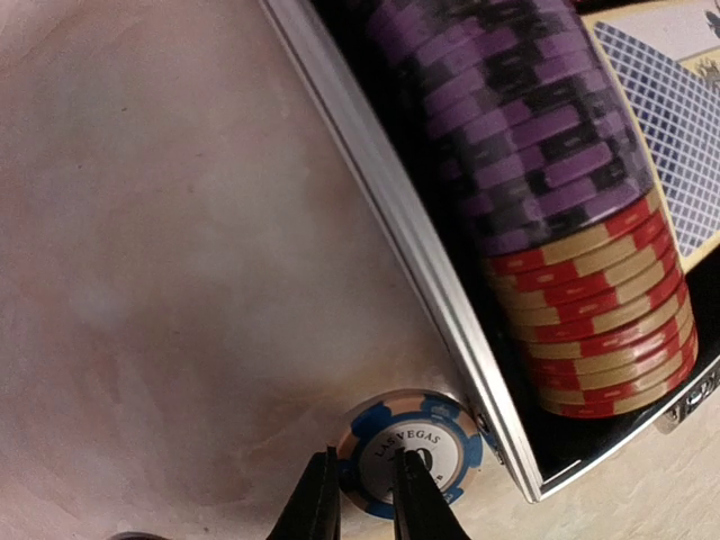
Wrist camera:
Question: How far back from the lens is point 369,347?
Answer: around 9.4 cm

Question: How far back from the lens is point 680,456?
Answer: around 11.0 cm

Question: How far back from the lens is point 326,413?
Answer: around 9.5 cm

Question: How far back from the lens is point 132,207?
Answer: around 8.5 cm

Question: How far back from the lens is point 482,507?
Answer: around 10.2 cm

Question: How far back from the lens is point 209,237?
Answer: around 8.8 cm

